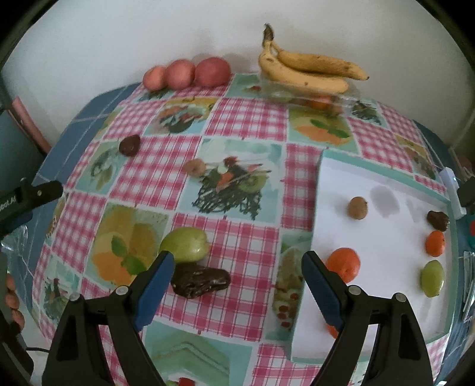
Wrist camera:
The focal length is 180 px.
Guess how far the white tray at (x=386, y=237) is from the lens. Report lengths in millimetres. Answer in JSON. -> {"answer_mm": 168}
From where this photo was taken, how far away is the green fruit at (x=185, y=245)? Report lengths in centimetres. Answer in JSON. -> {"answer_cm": 15.6}
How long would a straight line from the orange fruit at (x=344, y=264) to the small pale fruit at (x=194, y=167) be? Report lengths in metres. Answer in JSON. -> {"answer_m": 0.195}
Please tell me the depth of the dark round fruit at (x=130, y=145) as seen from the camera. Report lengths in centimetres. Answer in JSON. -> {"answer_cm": 23.9}
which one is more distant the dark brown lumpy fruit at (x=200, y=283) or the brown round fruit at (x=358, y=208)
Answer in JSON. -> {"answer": "brown round fruit"}
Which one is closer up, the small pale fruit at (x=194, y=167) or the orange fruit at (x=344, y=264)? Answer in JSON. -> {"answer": "orange fruit"}
